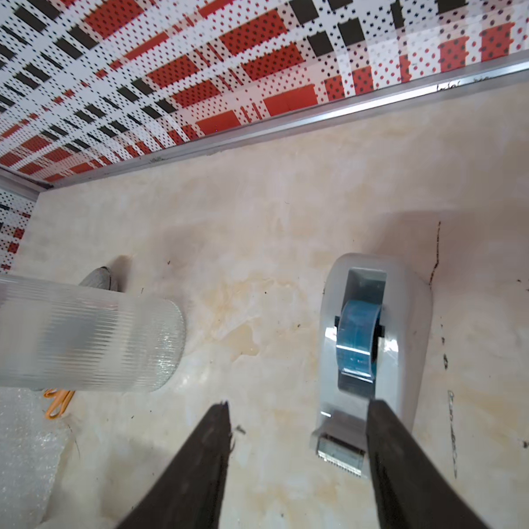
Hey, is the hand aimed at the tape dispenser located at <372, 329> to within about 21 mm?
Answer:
No
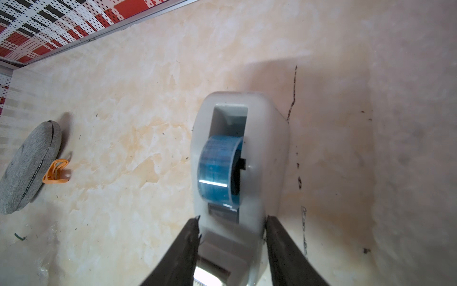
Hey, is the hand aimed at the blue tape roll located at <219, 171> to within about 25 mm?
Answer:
No
